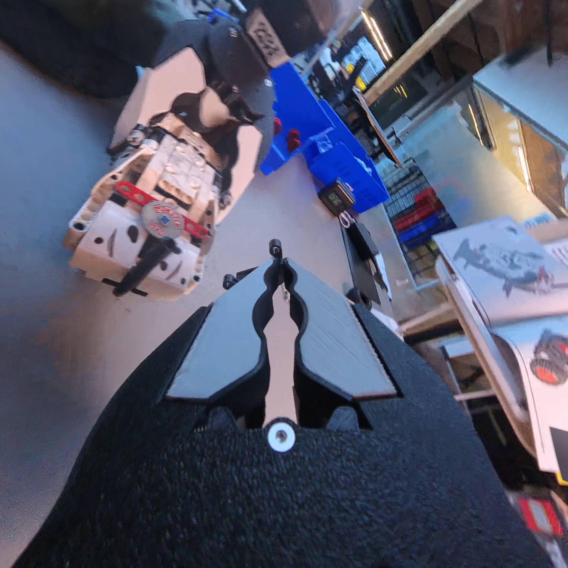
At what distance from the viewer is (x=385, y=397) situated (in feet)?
0.21

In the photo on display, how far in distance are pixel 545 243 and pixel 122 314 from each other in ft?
1.94

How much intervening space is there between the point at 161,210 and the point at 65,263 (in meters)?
0.09

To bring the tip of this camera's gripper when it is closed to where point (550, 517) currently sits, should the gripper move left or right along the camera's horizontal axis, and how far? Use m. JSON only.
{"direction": "right", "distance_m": 0.306}

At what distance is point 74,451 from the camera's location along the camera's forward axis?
5.22 inches

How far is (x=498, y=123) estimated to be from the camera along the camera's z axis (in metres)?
4.20

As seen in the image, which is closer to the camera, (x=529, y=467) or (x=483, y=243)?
(x=483, y=243)

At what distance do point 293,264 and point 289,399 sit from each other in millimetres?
184

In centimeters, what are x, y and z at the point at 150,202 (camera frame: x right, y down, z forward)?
(-7.5, -4.6, 13.4)

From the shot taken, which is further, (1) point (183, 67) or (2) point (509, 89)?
(2) point (509, 89)

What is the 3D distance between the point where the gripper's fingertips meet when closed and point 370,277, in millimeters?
497

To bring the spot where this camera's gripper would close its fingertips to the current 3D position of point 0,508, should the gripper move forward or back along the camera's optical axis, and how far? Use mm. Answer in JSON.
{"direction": "back", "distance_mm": 43}

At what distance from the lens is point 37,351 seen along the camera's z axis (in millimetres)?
140

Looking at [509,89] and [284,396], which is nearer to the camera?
[284,396]

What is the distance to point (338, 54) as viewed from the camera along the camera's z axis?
3.46 m

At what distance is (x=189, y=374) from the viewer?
69 millimetres

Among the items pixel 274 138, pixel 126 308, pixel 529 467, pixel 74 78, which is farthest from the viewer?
pixel 529 467

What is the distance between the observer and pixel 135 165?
0.480 ft

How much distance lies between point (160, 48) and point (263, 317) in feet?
0.67

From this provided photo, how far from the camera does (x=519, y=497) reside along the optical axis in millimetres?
298

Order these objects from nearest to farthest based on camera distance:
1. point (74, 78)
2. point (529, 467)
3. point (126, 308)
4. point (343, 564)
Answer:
point (343, 564)
point (126, 308)
point (74, 78)
point (529, 467)

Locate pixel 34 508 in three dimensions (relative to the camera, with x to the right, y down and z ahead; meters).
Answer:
(-0.121, 0.109, 0.116)

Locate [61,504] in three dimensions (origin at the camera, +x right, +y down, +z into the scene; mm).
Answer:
(-44, 43, 47)

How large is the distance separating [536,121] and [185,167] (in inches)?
224.39

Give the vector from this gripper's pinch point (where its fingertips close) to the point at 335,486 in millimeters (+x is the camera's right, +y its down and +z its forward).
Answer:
(10, 52, -108)

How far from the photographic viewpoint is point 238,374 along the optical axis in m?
0.07

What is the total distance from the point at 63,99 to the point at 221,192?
174 mm
